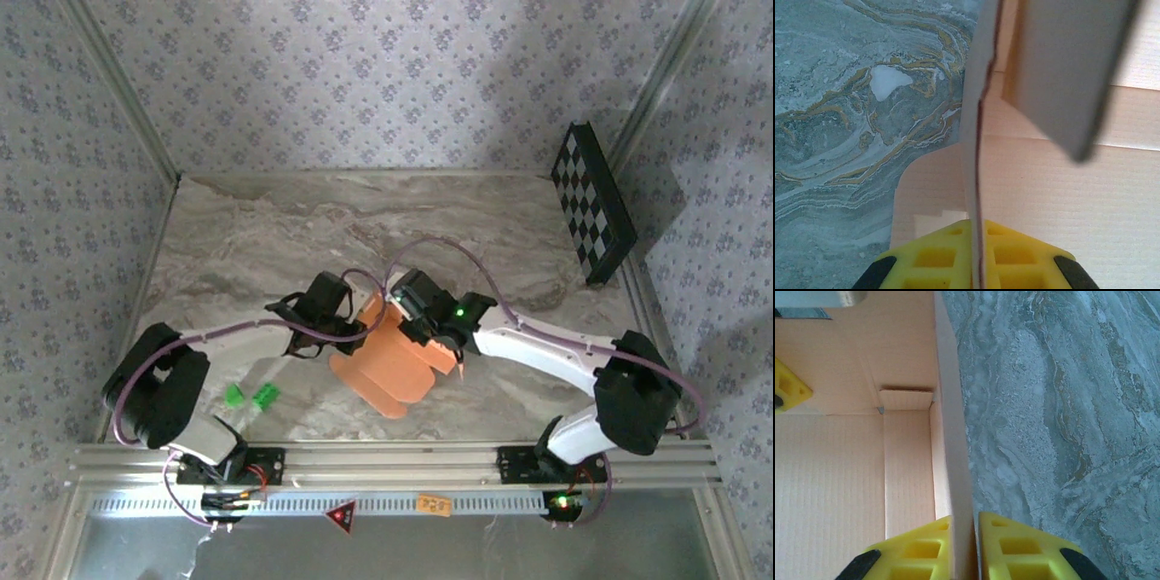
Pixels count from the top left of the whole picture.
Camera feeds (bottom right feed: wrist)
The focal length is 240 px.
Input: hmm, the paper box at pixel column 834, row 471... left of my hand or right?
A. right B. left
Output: B
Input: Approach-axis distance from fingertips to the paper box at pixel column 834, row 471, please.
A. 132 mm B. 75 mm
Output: B
